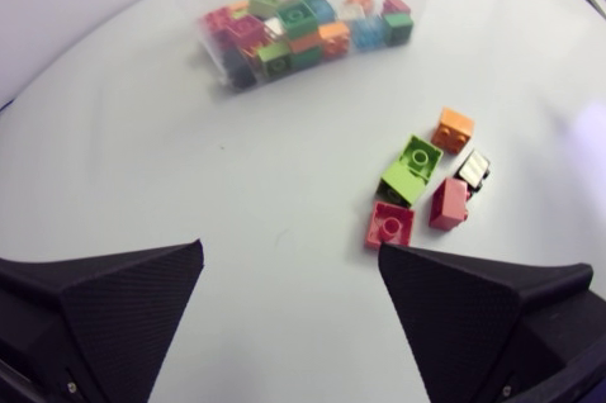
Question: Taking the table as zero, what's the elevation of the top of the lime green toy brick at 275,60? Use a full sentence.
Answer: The top of the lime green toy brick at 275,60 is 0.05 m above the table.

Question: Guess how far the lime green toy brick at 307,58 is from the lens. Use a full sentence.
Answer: The image puts the lime green toy brick at 307,58 at a depth of 0.28 m.

